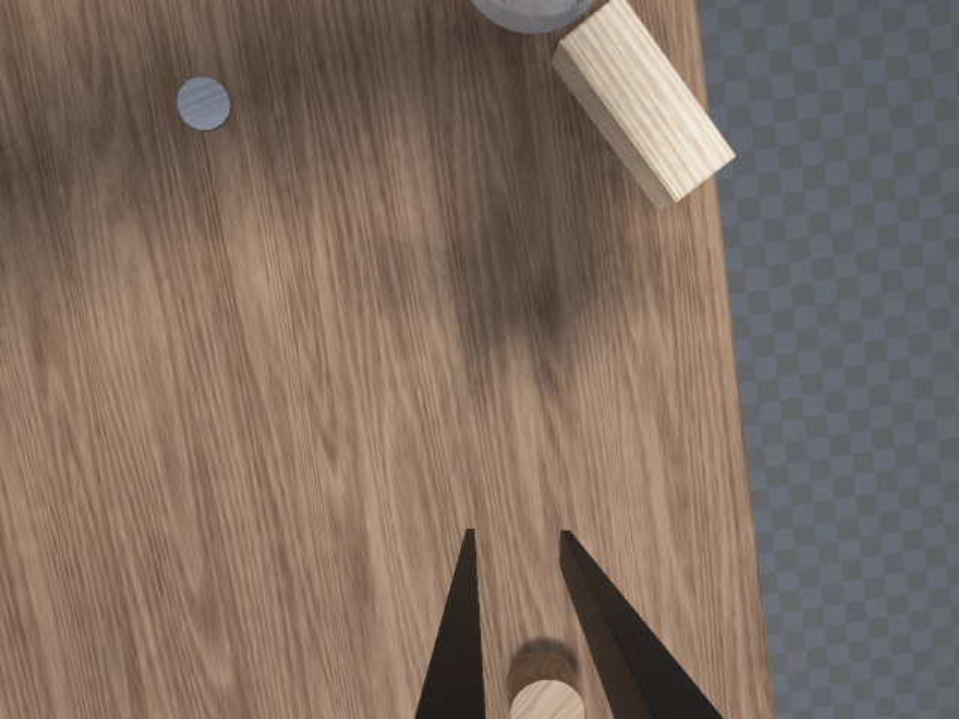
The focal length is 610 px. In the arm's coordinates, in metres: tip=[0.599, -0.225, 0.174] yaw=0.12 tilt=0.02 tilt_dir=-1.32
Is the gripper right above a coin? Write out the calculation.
Coin: pixel (204, 104)
Going straight down, the gripper lands at: (498, 464)
Error right in the picture ≈ -0.117 m
Error up in the picture ≈ 0.140 m
Picture right, in the arm's axes = (cos(yaw), sin(yaw)) = (cos(0.12), sin(0.12)) = (0.993, 0.120)
Picture up, in the arm's axes = (-sin(yaw), cos(yaw)) = (-0.120, 0.993)
Move = error right · picture right + error up · picture up = -0.117 · (0.993, 0.120) + 0.140 · (-0.120, 0.993) = (-0.133, 0.125) m
Target = tip + move = (0.599, -0.225) + (-0.133, 0.125) = (0.466, -0.100) m
Length of the move = √((-0.133)² + 0.125²) = 0.183 m
Lined up (within 0.02 m)? 0.183 ≥ 0.02, so no
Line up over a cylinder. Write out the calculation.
Cylinder: pixel (543, 688)
Going straight down, the gripper lands at: (498, 464)
Error right in the picture ≈ 0.019 m
Error up in the picture ≈ -0.085 m
Picture right, in the arm's axes = (cos(yaw), sin(yaw)) = (cos(0.12), sin(0.12)) = (0.993, 0.120)
Picture up, in the arm's axes = (-sin(yaw), cos(yaw)) = (-0.120, 0.993)
Move = error right · picture right + error up · picture up = 0.019 · (0.993, 0.120) + (-0.085) · (-0.120, 0.993) = (0.029, -0.082) m
Target = tip + move = (0.599, -0.225) + (0.029, -0.082) = (0.628, -0.307) m
Length of the move = √(0.029² + (-0.082)²) = 0.087 m
Lined up to begin with (within 0.02 m)? 0.087 ≥ 0.02, so no
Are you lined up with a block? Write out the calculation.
Block: pixel (640, 104)
Going straight down, the gripper lands at: (498, 464)
Error right in the picture ≈ 0.046 m
Error up in the picture ≈ 0.138 m
Picture right, in the arm's axes = (cos(yaw), sin(yaw)) = (cos(0.12), sin(0.12)) = (0.993, 0.120)
Picture up, in the arm's axes = (-sin(yaw), cos(yaw)) = (-0.120, 0.993)
Move = error right · picture right + error up · picture up = 0.046 · (0.993, 0.120) + 0.138 · (-0.120, 0.993) = (0.029, 0.143) m
Target = tip + move = (0.599, -0.225) + (0.029, 0.143) = (0.628, -0.082) m
Length of the move = √(0.029² + 0.143²) = 0.146 m
Lined up (within 0.02 m)? 0.146 ≥ 0.02, so no
